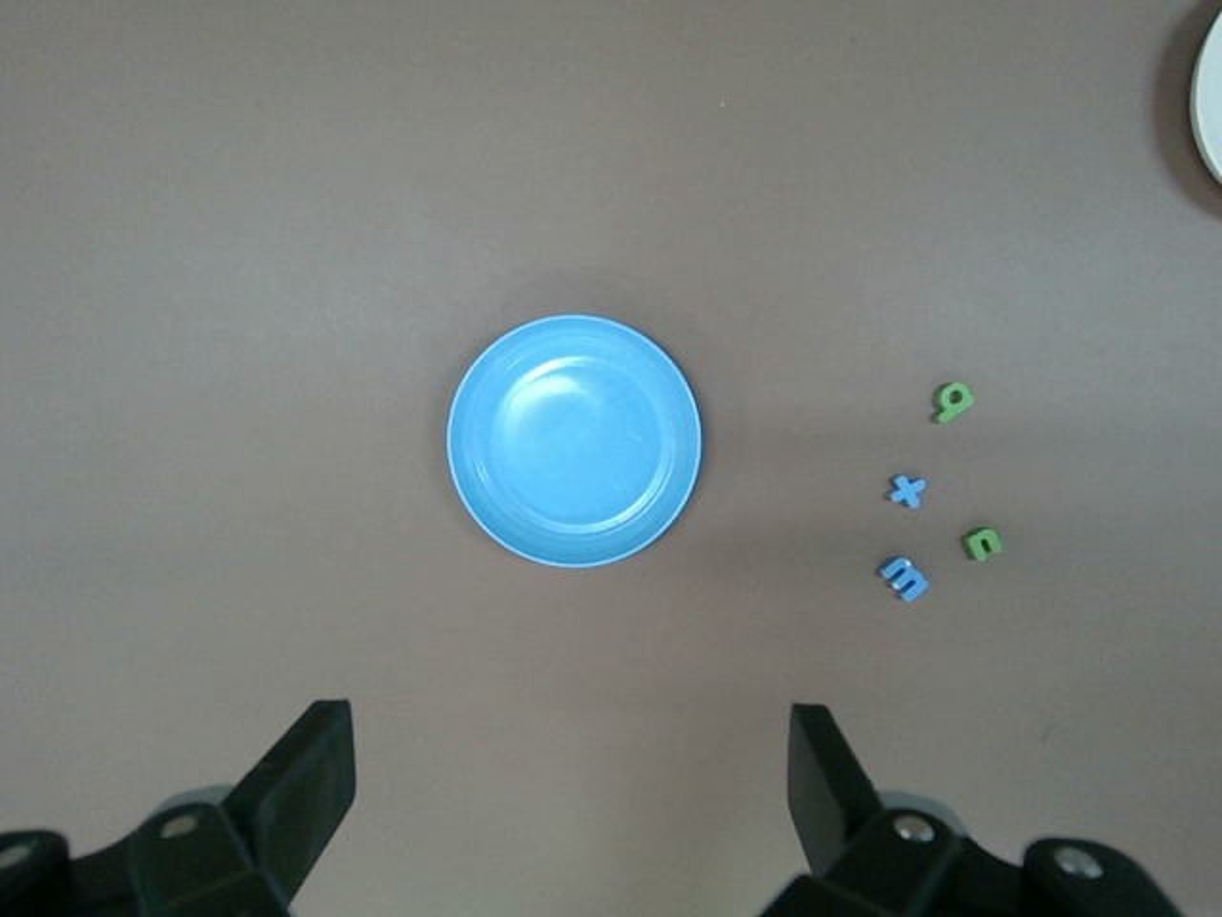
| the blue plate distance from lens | 599 mm |
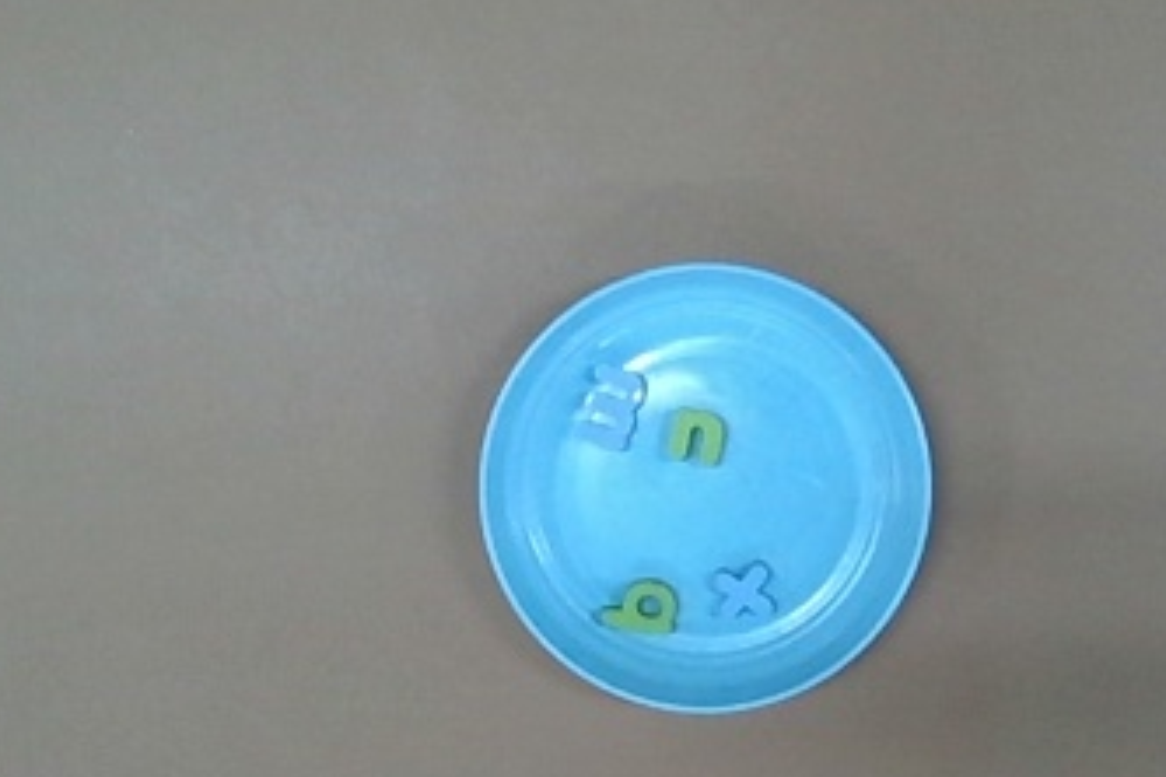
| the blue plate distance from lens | 618 mm |
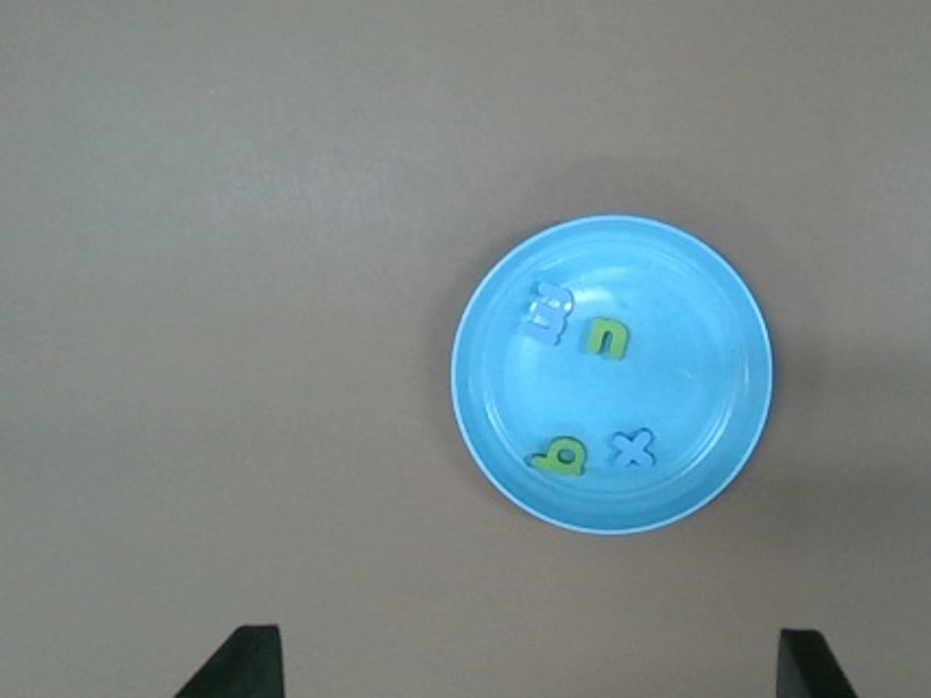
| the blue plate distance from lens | 545 mm |
